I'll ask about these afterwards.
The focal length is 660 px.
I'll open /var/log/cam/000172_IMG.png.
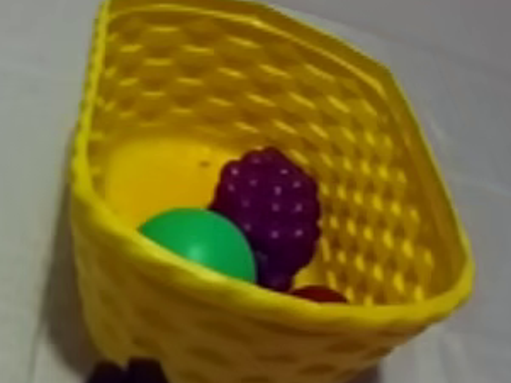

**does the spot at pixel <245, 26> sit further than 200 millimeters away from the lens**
yes

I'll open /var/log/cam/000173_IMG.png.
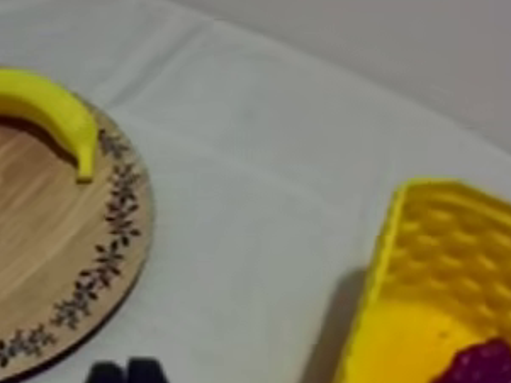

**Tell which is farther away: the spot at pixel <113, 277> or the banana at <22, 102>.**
the banana at <22, 102>

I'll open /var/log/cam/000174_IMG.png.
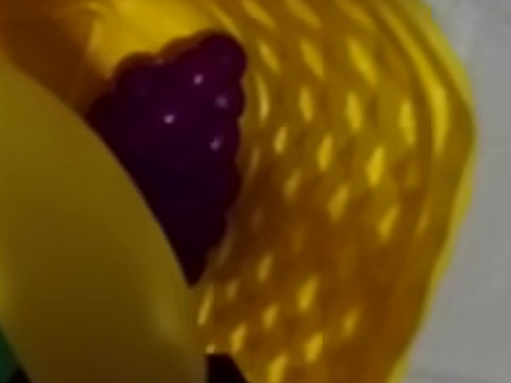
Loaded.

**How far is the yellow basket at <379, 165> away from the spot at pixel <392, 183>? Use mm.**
about 8 millimeters

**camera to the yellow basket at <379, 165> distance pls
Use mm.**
about 188 millimeters

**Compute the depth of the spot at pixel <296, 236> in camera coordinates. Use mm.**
about 210 millimeters

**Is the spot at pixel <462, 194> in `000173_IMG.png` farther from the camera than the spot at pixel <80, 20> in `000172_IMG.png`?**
no

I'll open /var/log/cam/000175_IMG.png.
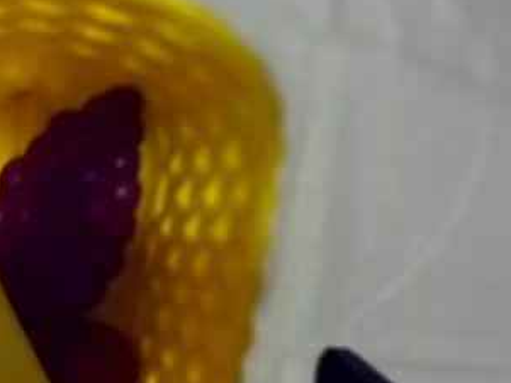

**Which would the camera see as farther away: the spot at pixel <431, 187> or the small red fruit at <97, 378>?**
the spot at pixel <431, 187>

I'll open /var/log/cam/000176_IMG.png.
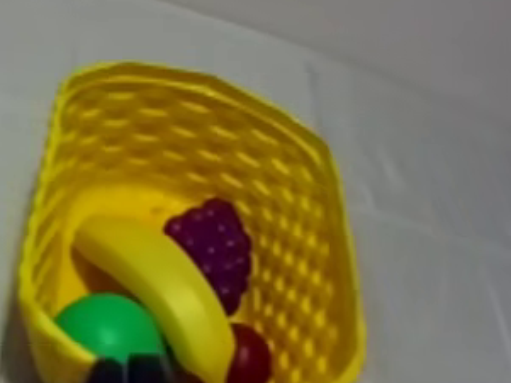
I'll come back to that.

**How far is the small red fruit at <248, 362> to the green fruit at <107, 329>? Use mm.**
about 91 millimeters

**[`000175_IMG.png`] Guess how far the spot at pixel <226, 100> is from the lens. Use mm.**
about 246 millimeters

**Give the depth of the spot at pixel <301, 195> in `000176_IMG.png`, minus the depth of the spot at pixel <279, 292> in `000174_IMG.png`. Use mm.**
223 millimeters

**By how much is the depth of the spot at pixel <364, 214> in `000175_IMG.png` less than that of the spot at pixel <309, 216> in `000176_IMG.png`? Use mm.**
73 millimeters

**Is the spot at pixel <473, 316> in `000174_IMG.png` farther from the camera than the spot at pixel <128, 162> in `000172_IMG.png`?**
no

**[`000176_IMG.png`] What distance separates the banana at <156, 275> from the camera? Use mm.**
about 342 millimeters

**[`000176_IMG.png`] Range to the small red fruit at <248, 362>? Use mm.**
about 364 millimeters

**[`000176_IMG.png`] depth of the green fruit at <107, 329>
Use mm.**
about 312 millimeters

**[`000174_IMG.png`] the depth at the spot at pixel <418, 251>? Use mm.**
about 168 millimeters

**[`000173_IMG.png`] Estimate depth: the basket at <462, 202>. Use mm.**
about 399 millimeters

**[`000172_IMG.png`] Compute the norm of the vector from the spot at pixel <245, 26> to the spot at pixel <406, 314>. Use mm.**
about 212 millimeters

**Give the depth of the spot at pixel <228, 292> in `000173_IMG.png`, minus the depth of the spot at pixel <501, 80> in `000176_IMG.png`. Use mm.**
-307 millimeters

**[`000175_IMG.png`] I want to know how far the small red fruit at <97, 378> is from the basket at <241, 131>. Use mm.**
about 116 millimeters

